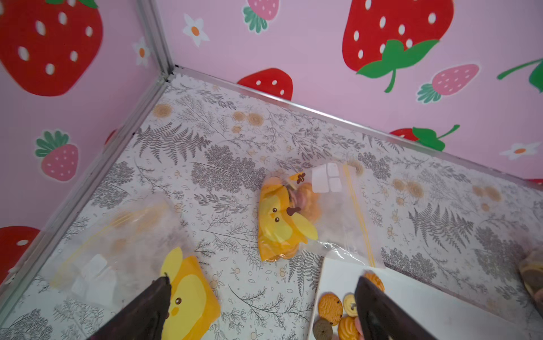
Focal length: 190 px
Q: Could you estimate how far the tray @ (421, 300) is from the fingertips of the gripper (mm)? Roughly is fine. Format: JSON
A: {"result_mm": 395}
